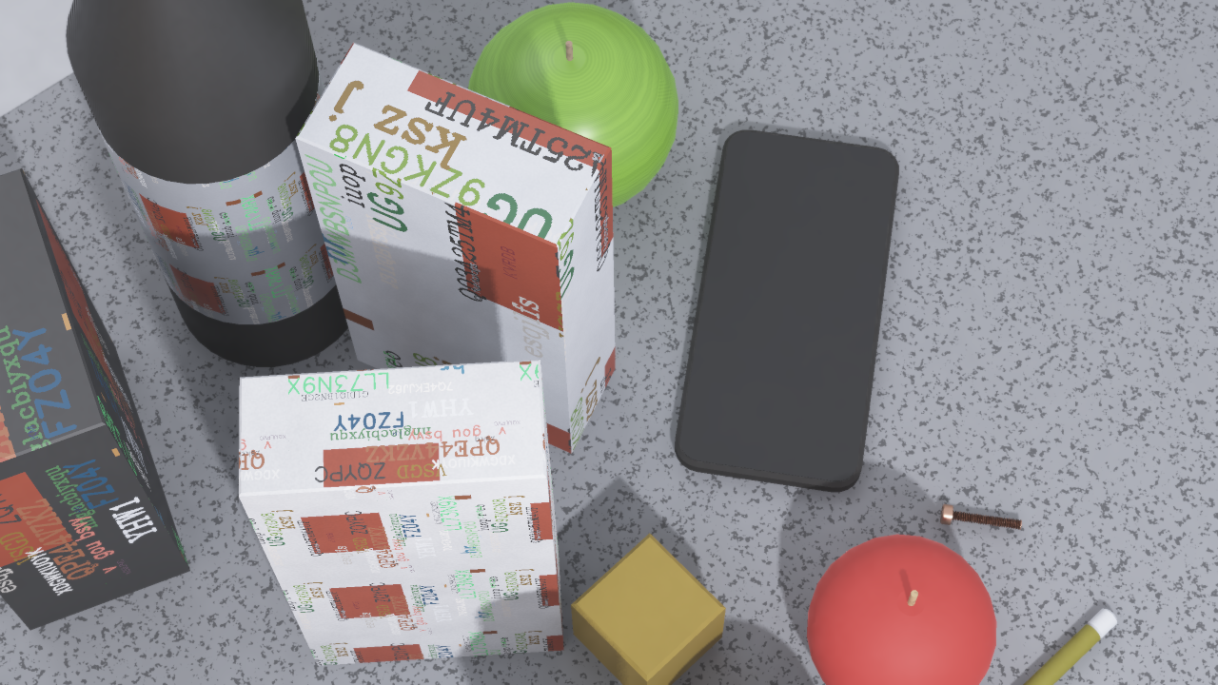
Q: camera to the box near (464, 231) distance pls
In inches, please. Just the number.
A: 27.8
Q: Of the two, the phone near (789, 312) and the surface at (312, 421), which one is farther back?
A: phone near (789, 312)
Q: Can you tell how much farther the camera is from the surface at (854, 309) than from the surface at (494, 239) (inches)? Just the number.
A: 6.3
Q: Can you tell how far the block near (648, 617) is from the camera (inches)? Just the number.
A: 30.6
Q: What's the distance to the bolt near (976, 518) from the camera position (inches)? Just the number.
A: 32.6
Q: Relative to the camera, is the surface at (401, 319) nearer than the surface at (499, 420)?
A: No.
Q: What's the depth to the surface at (1052, 346) (inches)? Just the number.
A: 33.9
Q: Give the 3D distance separating the phone near (789, 312) and the box near (464, 231). In inches, please. Just the number.
A: 7.6
